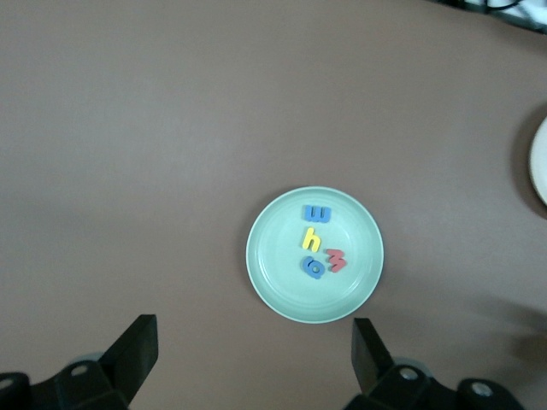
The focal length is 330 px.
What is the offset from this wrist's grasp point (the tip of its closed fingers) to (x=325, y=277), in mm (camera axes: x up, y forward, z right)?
(-42, 338, 85)

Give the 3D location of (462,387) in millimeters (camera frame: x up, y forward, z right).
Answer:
(-53, 98, 56)

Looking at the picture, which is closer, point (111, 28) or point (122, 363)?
point (122, 363)

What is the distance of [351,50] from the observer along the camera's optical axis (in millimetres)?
495

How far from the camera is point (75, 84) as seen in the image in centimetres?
50.0

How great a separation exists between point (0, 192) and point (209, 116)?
0.344 metres

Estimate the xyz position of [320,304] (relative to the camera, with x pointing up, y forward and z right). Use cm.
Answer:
(-14.5, 50.0, 6.8)

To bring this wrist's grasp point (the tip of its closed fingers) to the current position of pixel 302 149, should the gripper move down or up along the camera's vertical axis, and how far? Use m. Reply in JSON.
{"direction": "up", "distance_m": 0.151}

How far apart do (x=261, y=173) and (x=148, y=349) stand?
1.249ft

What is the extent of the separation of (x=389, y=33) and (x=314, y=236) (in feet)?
1.064

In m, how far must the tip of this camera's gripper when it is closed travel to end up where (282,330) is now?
0.368

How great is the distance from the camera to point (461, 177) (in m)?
0.500

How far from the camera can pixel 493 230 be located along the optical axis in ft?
1.649

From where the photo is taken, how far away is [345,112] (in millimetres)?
498

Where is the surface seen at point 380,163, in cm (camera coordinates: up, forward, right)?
(6.8, 50.1, 15.8)

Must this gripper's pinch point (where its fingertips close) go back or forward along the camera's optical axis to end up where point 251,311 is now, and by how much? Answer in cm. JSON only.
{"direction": "forward", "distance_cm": 34.5}

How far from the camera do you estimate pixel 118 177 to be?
0.504 meters

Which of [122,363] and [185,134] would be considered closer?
[122,363]

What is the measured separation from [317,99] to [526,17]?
0.321 metres

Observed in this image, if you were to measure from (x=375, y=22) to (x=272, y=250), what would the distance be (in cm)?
37.7

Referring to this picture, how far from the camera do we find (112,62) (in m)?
0.498

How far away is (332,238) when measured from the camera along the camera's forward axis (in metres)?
0.500

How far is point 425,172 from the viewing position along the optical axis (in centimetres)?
50.1

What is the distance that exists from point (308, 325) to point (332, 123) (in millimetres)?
310
